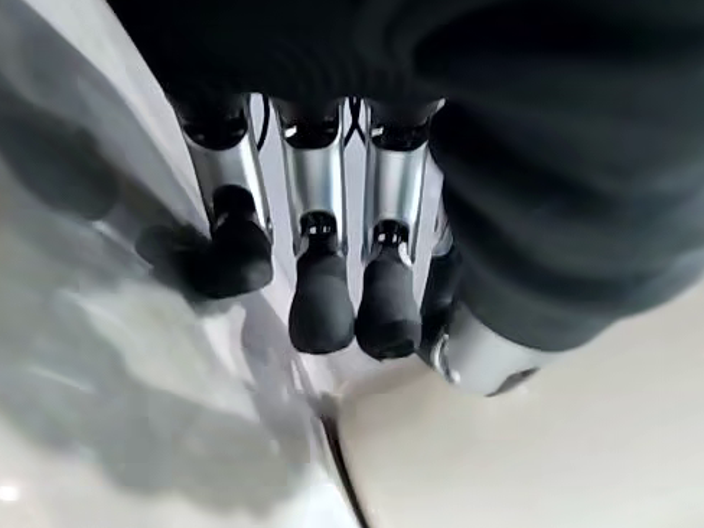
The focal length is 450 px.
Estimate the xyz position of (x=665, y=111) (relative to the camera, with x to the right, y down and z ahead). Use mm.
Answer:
(33, -16, 48)

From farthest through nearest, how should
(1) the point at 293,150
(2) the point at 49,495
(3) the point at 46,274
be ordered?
1. (1) the point at 293,150
2. (3) the point at 46,274
3. (2) the point at 49,495

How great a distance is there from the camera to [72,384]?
71 millimetres

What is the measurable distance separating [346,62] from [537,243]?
43 millimetres

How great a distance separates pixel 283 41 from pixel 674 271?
73 millimetres

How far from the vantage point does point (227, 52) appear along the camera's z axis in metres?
0.084

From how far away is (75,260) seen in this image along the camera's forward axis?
0.089 m

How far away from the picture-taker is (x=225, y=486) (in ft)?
0.328

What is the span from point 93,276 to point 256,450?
0.062 m

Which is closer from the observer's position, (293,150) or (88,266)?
(88,266)

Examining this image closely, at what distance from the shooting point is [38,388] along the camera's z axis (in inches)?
2.56

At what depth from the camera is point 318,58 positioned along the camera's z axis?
79 millimetres

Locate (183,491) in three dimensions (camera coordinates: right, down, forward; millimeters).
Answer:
(-32, 43, 84)

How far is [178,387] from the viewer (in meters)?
0.099

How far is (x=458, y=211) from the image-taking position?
0.082 m

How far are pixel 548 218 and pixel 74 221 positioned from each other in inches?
3.51

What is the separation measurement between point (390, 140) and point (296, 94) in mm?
43

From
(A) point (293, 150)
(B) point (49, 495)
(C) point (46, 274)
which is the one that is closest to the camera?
(B) point (49, 495)

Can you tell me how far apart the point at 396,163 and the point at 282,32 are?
0.201ft

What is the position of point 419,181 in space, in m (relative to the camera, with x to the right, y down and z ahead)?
(0.020, -0.025, 0.138)

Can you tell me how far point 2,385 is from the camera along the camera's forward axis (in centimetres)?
6.0

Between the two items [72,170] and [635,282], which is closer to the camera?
[635,282]

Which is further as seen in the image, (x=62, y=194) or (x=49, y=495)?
(x=62, y=194)
